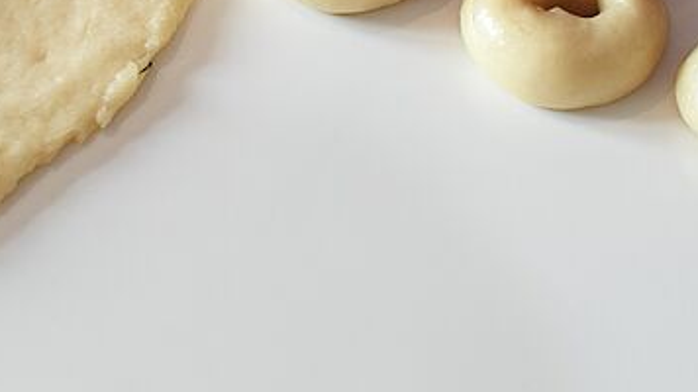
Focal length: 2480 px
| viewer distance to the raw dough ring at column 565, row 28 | 0.567 m |
